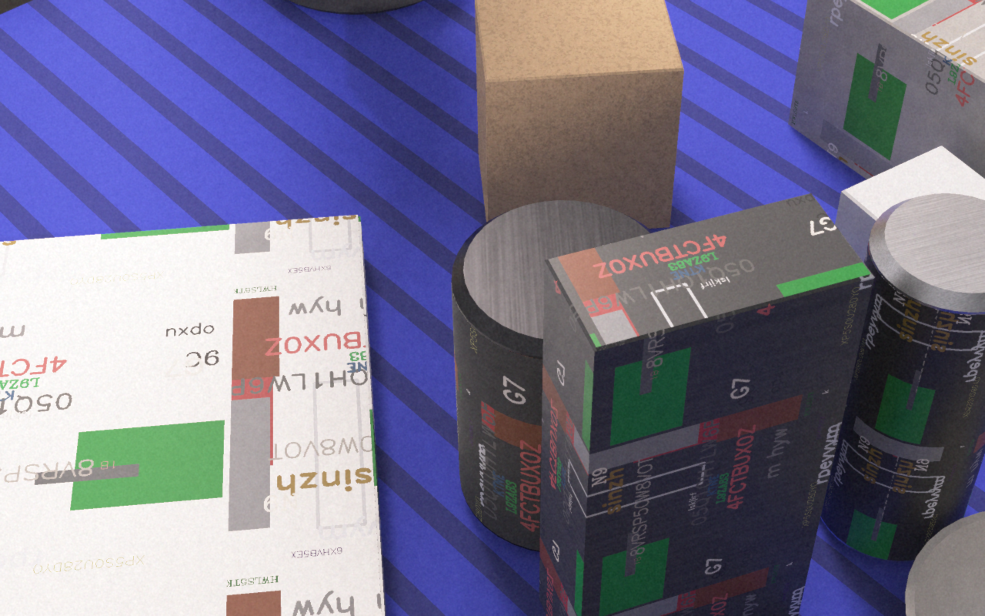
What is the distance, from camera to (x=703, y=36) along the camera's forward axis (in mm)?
782

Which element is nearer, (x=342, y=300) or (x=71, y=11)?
(x=342, y=300)

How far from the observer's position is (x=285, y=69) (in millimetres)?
767

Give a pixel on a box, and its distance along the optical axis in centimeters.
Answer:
(695, 413), 44.0 centimeters

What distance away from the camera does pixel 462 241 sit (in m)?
0.678

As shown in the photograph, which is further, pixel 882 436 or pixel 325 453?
pixel 325 453

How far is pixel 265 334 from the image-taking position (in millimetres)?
610

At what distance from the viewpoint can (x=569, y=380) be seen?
0.437 m

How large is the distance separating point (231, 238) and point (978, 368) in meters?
0.312

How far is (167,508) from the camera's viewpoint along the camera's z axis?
551mm

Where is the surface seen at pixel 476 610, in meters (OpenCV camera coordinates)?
(-0.006, 0.106, 0.545)

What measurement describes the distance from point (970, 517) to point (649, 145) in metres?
0.203

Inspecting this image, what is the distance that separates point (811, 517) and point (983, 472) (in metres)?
0.119

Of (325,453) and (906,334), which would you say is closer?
(906,334)

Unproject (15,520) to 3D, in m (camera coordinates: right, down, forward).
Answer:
(-0.167, 0.075, 0.548)

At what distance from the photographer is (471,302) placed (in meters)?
0.498

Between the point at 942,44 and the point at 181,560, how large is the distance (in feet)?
1.192

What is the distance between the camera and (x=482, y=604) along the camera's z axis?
0.547 m
